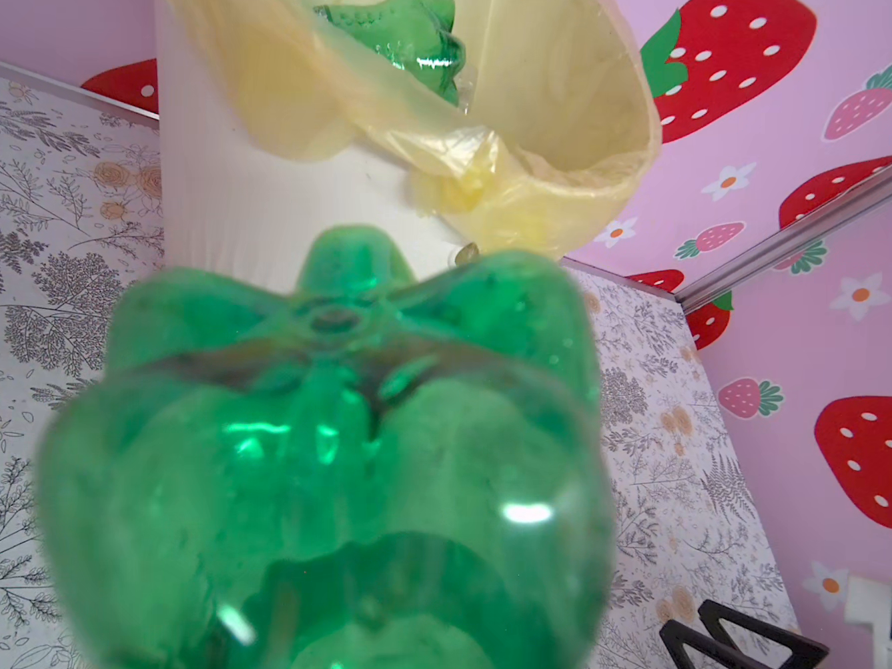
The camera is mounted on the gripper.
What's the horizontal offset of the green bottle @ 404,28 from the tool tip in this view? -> Maybe 1.8 cm to the right.
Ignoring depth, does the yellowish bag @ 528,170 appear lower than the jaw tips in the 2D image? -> No.
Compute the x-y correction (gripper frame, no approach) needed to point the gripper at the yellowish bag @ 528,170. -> Shift 5.6 cm to the right and 8.0 cm up.
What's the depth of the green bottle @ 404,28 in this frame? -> 24.9 cm from the camera.
